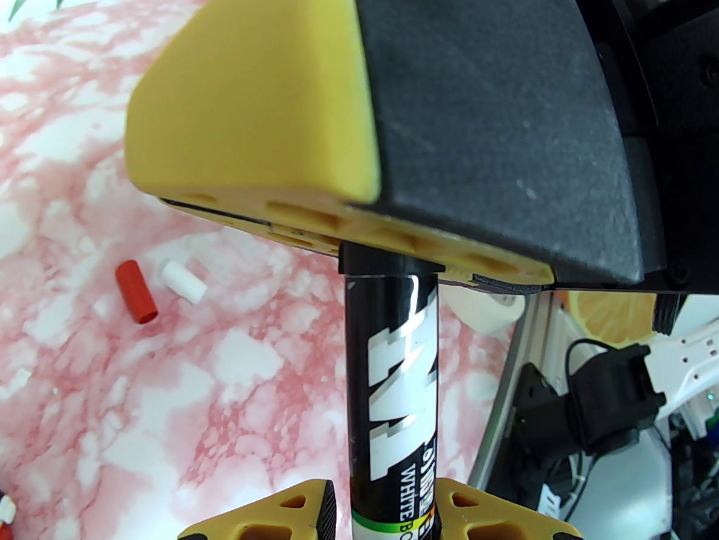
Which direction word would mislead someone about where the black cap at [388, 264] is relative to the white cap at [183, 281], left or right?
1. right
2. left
2.
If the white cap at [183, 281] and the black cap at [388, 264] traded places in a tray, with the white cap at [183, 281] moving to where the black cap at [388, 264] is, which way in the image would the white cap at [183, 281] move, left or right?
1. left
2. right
2.
